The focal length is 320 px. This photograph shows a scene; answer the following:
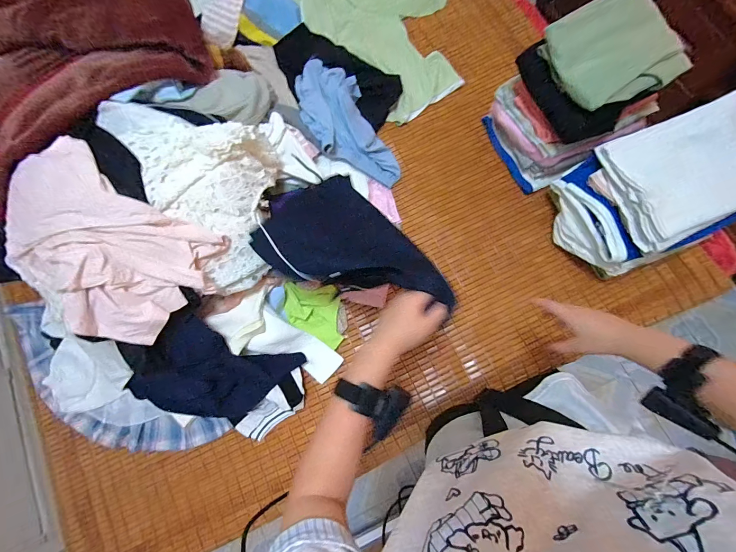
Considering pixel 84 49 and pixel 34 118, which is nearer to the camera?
pixel 34 118

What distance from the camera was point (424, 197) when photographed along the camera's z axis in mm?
881

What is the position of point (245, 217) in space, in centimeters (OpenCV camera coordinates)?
(-24.5, -11.8, 63.4)

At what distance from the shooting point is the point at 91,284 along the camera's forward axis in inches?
20.47

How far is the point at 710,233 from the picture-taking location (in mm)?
840

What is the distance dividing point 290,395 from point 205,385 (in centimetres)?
18.8

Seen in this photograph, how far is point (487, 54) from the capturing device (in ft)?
3.27

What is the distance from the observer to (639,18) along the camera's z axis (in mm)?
624

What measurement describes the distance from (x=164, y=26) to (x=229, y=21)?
288mm

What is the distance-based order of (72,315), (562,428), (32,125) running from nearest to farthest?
(562,428) < (72,315) < (32,125)

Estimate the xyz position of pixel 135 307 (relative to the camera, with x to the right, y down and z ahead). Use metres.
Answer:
(-0.411, 0.057, 0.557)

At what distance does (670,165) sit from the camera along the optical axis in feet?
2.23

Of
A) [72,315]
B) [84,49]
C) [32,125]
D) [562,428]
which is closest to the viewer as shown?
[562,428]

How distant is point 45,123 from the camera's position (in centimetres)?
61.2

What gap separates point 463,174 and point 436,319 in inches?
23.39

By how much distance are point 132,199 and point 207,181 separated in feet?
0.40

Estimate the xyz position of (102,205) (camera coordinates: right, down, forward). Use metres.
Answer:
(-0.440, -0.116, 0.523)

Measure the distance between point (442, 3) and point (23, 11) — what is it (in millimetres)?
1082

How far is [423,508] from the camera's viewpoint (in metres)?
0.27

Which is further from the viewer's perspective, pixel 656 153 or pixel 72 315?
pixel 656 153

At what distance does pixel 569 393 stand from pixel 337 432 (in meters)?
0.33

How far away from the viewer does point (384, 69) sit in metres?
0.94

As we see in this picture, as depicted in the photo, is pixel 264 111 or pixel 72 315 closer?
pixel 72 315
